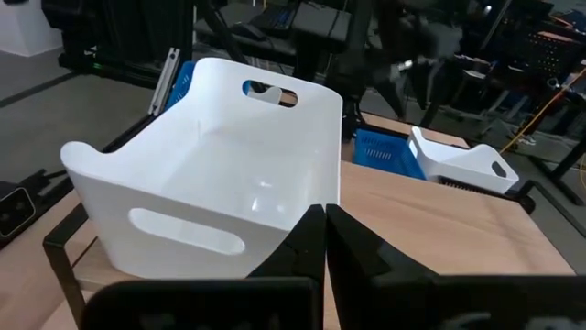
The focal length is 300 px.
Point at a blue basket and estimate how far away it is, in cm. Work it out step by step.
Pixel: (383, 154)
Endpoints: (355, 145), (416, 160)
Apparent span = √((416 - 355)² + (160 - 145)²) = 63 px
Actual span ≈ 12.7 cm
Distance from the camera = focal length · actual span / apparent span = 300 · 12.7 / 63 = 60.5 cm
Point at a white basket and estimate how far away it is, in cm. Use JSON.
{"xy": [481, 157], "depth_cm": 62.2}
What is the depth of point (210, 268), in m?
0.18
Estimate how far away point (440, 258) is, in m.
0.26
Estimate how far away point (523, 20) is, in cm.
217.9
